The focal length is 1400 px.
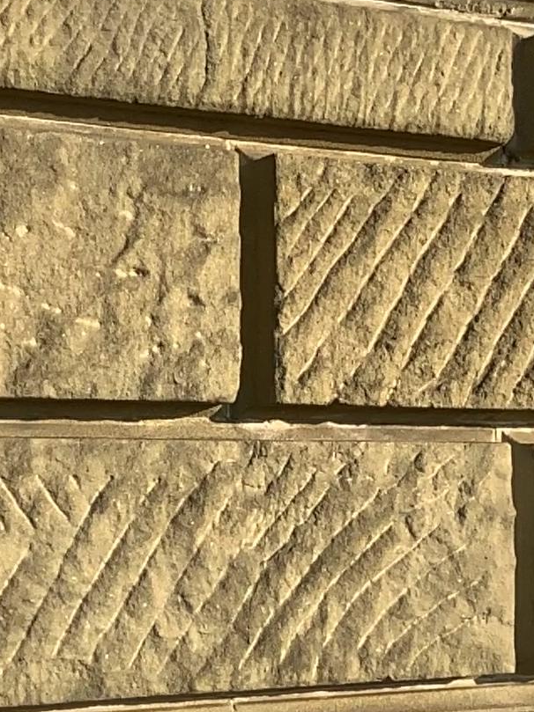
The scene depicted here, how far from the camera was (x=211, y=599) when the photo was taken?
238 cm

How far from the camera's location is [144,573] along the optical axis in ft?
7.66

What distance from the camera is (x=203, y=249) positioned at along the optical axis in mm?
2417

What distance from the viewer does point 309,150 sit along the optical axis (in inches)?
99.5

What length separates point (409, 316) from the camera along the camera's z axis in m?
2.59

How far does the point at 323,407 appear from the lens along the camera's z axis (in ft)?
8.37

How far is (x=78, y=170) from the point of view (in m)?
2.32
